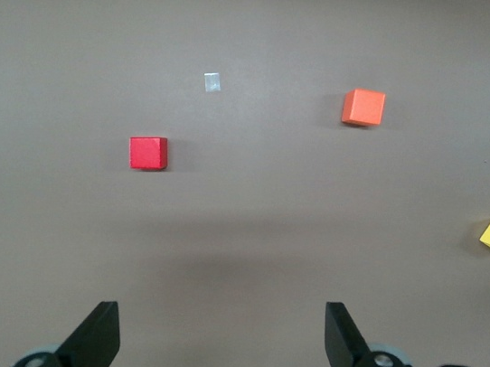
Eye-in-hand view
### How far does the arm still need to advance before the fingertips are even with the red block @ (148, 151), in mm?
389 millimeters

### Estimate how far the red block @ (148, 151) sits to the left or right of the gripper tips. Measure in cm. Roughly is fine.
Left 14 centimeters

